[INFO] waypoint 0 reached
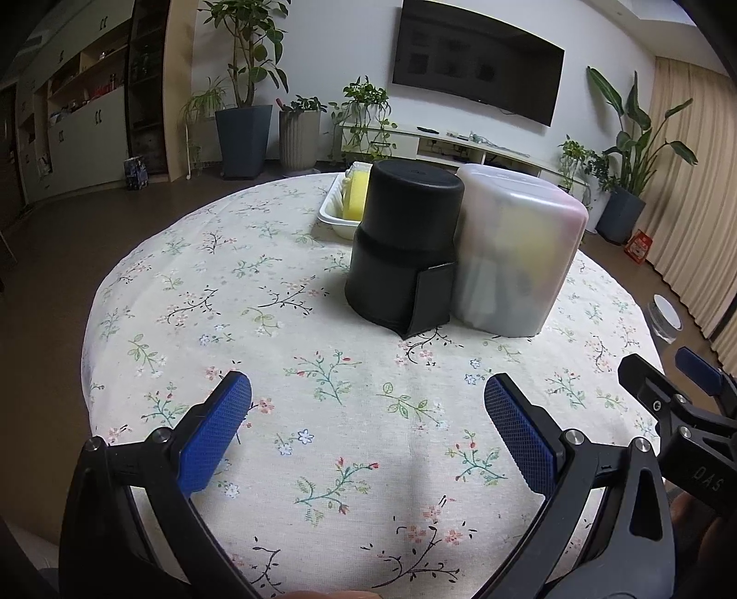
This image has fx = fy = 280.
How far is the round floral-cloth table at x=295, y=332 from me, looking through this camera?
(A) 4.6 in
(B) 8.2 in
B

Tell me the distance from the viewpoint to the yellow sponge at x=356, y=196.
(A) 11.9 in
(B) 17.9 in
A

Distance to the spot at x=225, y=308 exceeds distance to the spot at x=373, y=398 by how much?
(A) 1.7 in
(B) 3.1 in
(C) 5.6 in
A

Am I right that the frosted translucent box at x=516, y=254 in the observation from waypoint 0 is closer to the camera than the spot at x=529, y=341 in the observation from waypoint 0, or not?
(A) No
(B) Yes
B

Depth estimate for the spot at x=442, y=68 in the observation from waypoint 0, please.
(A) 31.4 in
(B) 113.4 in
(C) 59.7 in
C

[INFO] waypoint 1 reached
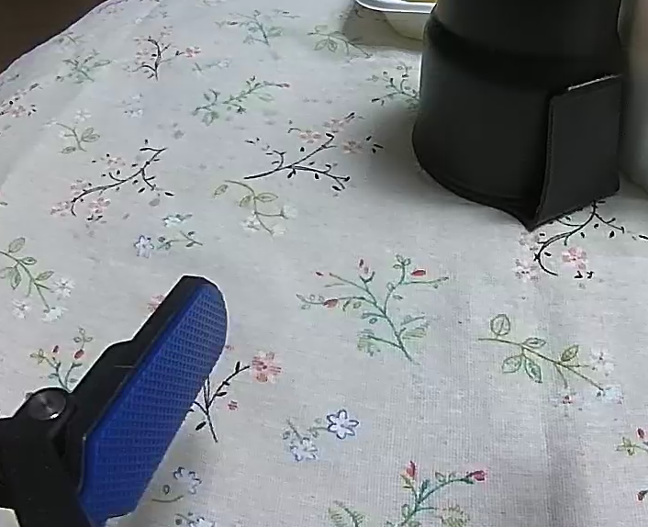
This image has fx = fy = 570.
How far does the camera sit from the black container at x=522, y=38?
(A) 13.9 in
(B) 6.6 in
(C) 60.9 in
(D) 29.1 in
B

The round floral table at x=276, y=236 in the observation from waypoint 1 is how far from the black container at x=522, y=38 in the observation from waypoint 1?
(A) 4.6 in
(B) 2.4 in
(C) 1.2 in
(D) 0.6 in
A

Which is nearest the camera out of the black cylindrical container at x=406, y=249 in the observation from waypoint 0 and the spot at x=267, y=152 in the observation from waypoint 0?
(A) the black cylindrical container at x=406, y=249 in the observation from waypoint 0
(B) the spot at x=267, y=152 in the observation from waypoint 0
A

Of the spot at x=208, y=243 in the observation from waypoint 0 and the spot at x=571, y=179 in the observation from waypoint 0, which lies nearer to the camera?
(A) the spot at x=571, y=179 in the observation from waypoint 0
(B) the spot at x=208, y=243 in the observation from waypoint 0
B

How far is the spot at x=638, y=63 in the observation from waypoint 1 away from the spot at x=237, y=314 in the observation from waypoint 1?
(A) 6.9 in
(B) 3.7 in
A

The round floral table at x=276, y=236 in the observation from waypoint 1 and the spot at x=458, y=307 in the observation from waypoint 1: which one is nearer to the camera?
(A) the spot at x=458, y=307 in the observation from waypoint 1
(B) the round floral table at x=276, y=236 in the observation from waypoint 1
A

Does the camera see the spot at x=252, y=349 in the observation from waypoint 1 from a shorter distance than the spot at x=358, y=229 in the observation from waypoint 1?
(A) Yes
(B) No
A

